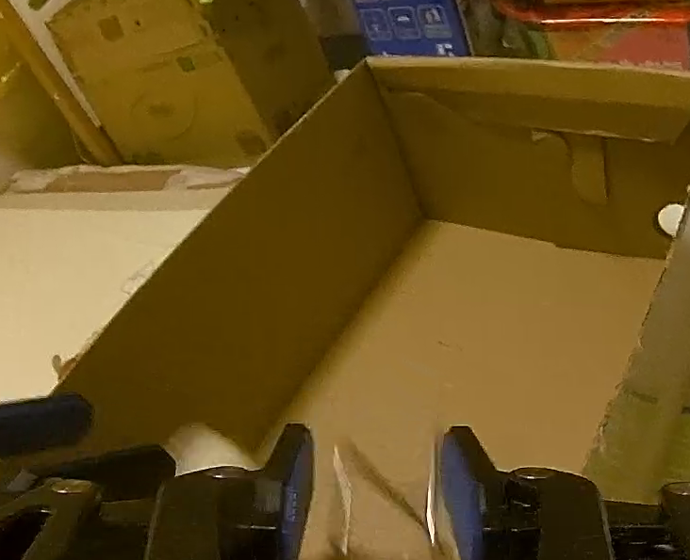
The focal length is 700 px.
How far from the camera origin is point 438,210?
1.522ft

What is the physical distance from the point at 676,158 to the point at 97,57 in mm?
1155

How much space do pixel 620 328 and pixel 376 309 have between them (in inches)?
5.89

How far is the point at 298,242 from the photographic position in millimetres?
389

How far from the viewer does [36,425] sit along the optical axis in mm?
203

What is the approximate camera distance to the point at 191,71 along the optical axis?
1.15 meters

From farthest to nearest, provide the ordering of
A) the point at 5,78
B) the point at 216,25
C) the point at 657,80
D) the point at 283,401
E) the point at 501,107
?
1. the point at 5,78
2. the point at 216,25
3. the point at 283,401
4. the point at 501,107
5. the point at 657,80

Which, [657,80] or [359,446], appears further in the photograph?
[359,446]

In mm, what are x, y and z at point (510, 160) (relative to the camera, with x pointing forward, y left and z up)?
(391, -94, 68)

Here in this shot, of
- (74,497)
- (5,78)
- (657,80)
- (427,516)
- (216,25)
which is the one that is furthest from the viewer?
(5,78)

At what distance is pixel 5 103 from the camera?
1.41 metres

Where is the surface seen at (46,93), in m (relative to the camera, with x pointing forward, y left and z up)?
(1.353, 0.630, 0.388)

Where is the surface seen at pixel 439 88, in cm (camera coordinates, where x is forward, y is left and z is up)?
(38.2, -5.2, 10.7)

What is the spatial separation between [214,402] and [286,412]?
0.06 m

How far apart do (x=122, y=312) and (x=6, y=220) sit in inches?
51.59

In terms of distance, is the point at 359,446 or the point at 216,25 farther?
the point at 216,25

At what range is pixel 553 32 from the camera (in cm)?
45.4

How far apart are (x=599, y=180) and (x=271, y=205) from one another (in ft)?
0.58

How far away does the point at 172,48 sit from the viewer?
113.3cm

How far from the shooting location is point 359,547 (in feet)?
1.07

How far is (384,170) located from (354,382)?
0.432ft

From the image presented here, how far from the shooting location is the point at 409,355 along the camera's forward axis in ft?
1.32

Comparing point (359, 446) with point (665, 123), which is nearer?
point (665, 123)
